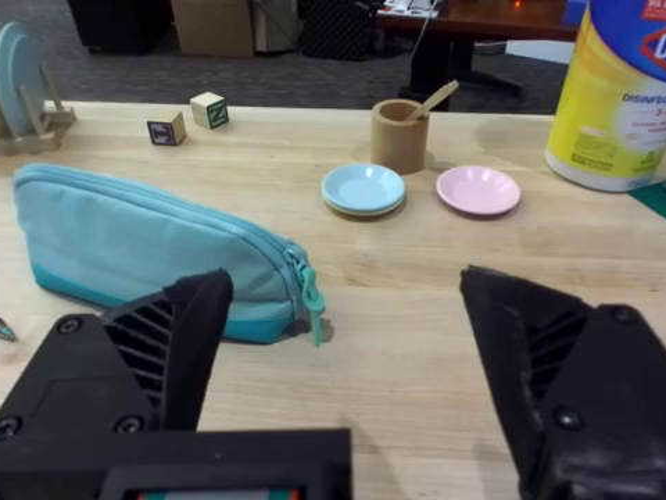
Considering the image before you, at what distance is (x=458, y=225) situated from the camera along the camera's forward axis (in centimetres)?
45.7

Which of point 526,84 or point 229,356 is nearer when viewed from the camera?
point 229,356

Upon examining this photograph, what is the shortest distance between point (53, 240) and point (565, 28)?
1232 millimetres

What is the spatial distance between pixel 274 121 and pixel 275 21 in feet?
9.08

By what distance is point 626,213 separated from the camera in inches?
18.46

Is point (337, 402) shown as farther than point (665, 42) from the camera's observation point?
No

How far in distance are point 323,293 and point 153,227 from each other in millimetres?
137

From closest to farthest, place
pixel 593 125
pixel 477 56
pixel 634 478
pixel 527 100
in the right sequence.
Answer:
pixel 634 478
pixel 593 125
pixel 527 100
pixel 477 56

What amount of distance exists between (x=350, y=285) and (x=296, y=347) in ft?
0.24

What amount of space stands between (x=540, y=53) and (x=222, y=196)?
3.03 meters

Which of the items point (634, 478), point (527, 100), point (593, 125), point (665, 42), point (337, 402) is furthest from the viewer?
point (527, 100)

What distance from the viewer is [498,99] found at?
8.463ft

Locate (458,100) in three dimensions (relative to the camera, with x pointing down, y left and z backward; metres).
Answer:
(-0.764, -0.642, -2.572)

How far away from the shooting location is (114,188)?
341mm

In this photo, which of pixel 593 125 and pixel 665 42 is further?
pixel 593 125

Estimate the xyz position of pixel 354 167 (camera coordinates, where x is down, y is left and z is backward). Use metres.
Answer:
(-0.083, -0.022, -0.506)

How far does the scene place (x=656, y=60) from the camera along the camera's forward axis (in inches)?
15.98

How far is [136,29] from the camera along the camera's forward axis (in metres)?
3.09

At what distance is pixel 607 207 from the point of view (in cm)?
47.5

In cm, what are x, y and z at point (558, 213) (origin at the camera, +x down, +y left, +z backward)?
(-3.4, -21.1, -47.0)

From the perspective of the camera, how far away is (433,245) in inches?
17.24

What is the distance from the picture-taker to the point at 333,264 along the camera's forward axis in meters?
0.42

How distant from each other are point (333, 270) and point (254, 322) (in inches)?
3.71
